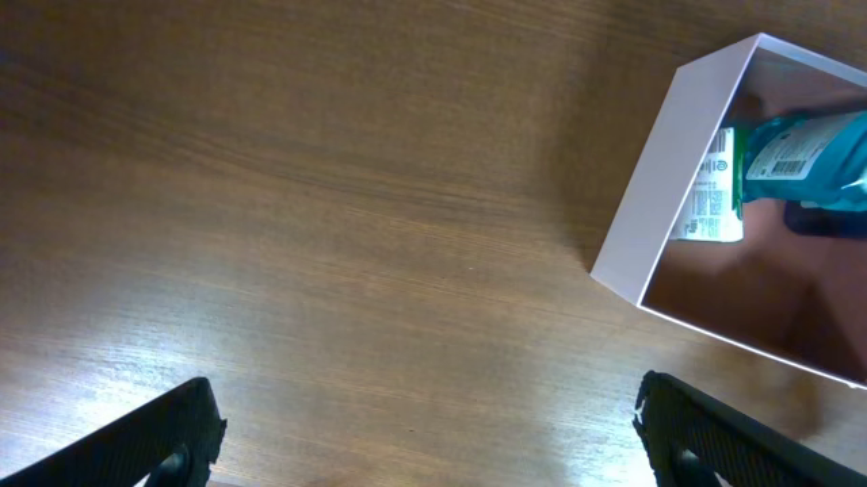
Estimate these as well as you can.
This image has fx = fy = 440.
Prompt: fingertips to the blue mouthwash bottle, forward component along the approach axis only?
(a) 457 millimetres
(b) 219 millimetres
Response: b

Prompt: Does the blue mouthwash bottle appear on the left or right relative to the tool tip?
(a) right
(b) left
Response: a

